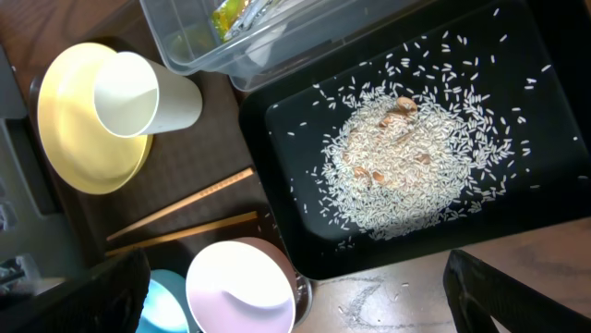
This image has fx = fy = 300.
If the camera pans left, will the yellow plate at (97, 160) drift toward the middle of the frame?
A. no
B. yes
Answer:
B
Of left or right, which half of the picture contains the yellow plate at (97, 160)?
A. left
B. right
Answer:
A
